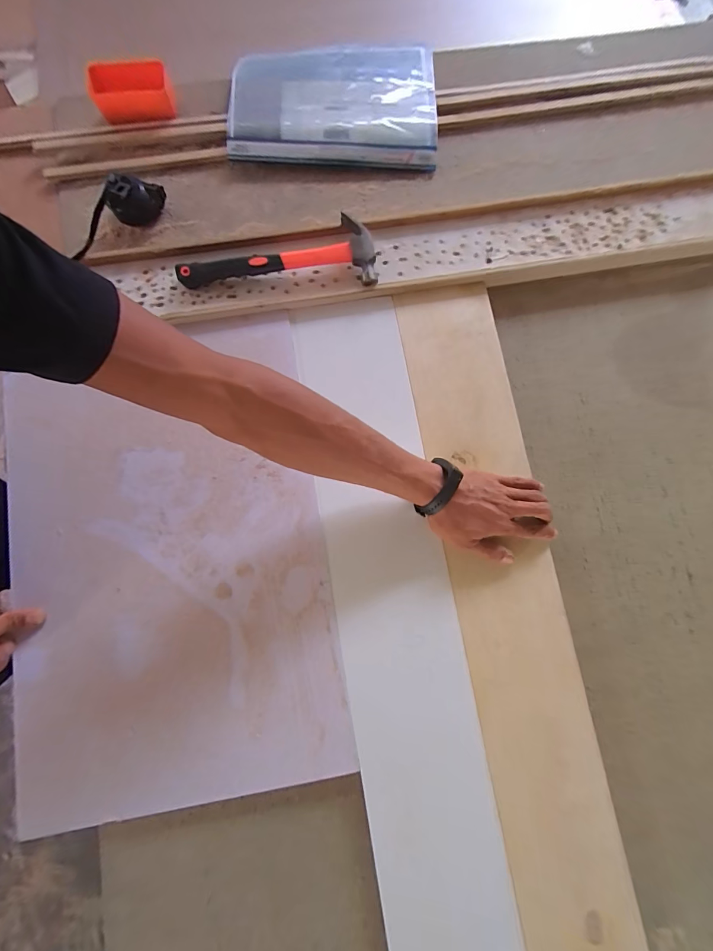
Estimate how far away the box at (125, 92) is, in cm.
52.2
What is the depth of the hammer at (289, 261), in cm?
49.8
